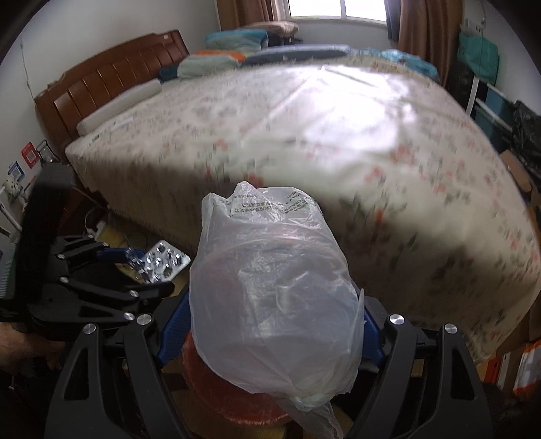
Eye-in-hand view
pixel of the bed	[338, 141]
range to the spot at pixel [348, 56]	71 cm
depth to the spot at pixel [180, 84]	104 cm
